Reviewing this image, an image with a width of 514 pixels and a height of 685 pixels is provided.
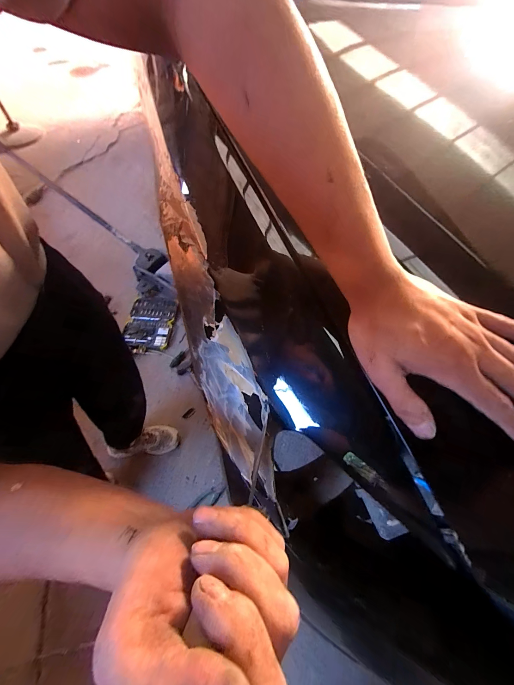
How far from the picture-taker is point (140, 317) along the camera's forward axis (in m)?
1.46

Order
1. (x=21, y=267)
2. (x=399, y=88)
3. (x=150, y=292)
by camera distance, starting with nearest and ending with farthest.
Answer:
(x=21, y=267) → (x=399, y=88) → (x=150, y=292)

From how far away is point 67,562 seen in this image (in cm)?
17.5

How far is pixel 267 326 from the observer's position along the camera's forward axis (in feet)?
1.55

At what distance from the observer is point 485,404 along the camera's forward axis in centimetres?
20.3

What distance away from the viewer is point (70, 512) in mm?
194

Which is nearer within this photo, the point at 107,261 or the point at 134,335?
the point at 134,335

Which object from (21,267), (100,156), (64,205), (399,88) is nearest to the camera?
(21,267)

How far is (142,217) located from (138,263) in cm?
77.6

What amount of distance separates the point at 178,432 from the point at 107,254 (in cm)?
151.9

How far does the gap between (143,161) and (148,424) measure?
193.5 cm

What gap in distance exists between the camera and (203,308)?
35.3 centimetres

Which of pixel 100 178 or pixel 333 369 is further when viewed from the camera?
pixel 100 178

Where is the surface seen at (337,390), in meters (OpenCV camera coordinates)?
(0.116, 0.069, 0.398)

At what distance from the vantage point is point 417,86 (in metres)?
1.07

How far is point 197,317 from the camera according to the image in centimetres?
37.0

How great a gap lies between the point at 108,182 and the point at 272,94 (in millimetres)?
2482

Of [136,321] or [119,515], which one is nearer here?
[119,515]

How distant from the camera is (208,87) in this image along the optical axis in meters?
0.18

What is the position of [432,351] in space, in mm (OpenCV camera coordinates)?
(127, 7, 198)

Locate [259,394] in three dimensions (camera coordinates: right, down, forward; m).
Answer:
(0.002, 0.054, 0.284)

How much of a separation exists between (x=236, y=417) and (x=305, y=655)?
1.01 meters
